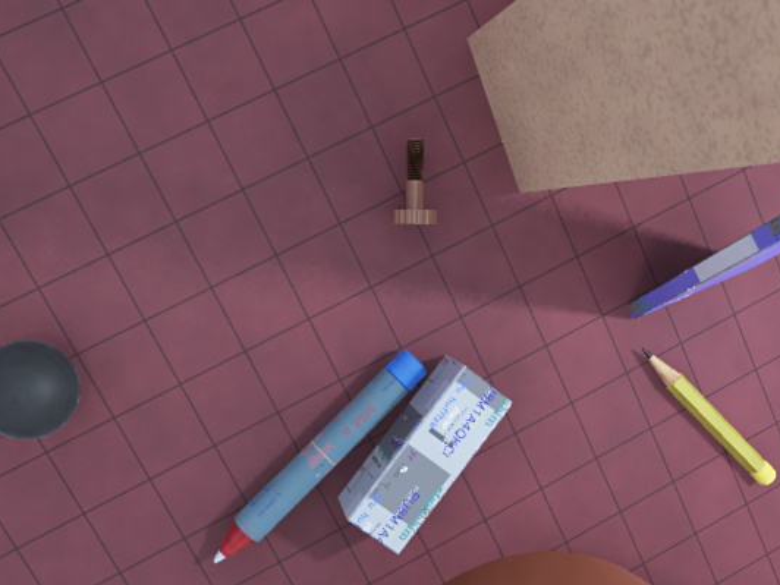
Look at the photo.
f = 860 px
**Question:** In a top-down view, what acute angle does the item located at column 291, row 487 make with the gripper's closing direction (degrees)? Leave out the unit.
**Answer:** 42

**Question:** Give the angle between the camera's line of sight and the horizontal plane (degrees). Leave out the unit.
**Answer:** 78

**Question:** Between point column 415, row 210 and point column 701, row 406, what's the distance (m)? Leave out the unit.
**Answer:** 0.173

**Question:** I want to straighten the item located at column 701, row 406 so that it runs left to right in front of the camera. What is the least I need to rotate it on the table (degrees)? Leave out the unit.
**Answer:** 43

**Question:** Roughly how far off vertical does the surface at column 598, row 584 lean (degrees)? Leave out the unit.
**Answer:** 1

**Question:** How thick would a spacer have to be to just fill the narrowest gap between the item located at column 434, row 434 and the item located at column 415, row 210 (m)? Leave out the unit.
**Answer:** 0.060

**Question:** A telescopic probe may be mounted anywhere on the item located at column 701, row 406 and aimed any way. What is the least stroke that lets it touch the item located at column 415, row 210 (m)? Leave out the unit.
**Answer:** 0.120

